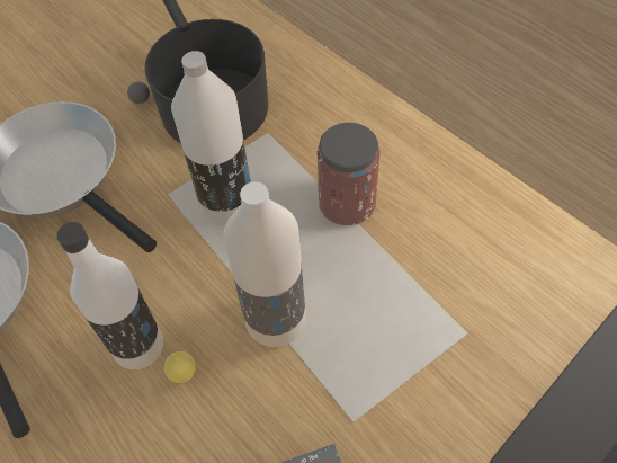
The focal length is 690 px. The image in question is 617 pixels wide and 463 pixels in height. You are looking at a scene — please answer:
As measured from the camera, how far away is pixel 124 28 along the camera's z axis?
4.417 ft

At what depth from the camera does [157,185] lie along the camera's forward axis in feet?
3.720

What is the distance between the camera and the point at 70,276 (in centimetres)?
104.4

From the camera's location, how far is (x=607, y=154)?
6.882 ft

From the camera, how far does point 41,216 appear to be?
109.4cm

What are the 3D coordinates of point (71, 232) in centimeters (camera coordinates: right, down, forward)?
(-25.6, 0.1, 72.7)

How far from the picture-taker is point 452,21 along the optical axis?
2433mm

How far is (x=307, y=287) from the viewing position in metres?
1.020

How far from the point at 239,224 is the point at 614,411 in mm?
539

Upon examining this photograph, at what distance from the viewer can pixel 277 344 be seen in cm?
96.2

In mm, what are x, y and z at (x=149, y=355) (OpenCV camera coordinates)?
(-222, 172, 943)

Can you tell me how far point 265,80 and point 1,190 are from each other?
484 mm
